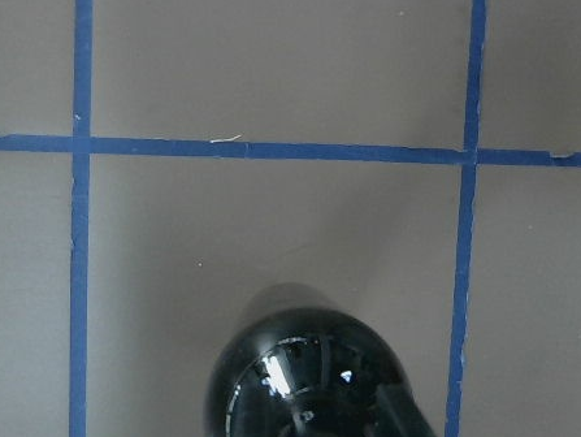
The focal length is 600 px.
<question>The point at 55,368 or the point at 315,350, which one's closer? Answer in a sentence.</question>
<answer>Comparing the point at 315,350 and the point at 55,368, the smaller distance from the camera belongs to the point at 315,350.</answer>
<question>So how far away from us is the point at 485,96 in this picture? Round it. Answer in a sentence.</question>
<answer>The point at 485,96 lies at roughly 38 cm from the camera.</answer>
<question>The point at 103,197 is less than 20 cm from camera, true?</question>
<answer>Nope</answer>
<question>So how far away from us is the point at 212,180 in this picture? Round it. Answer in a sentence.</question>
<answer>The point at 212,180 lies at roughly 37 cm from the camera.</answer>
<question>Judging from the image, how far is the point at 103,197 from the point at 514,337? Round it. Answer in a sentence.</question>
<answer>The real-world distance between the point at 103,197 and the point at 514,337 is approximately 28 cm.</answer>
